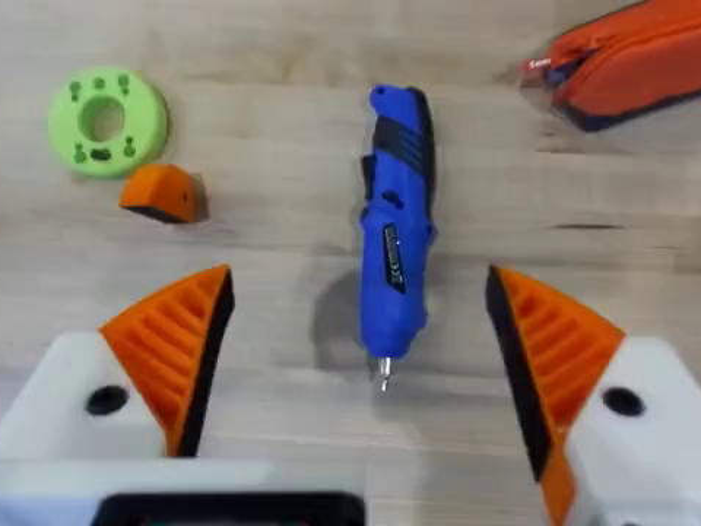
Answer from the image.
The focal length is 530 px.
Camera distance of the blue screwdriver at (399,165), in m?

Approximately 0.387 metres.

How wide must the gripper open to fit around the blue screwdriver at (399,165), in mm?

Around 51 millimetres, I'd say.

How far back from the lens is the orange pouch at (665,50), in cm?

Maybe 33.7 centimetres.

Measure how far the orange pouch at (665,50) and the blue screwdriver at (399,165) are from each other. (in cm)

18.4 centimetres or so.

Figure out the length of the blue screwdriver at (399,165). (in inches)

Looks like 7.8 inches.

